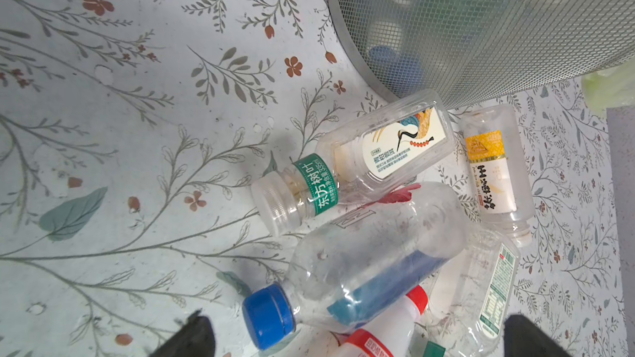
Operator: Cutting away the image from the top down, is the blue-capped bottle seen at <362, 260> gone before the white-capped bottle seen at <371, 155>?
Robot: no
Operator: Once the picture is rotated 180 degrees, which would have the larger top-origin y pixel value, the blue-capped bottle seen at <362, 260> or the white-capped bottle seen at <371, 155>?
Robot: the white-capped bottle
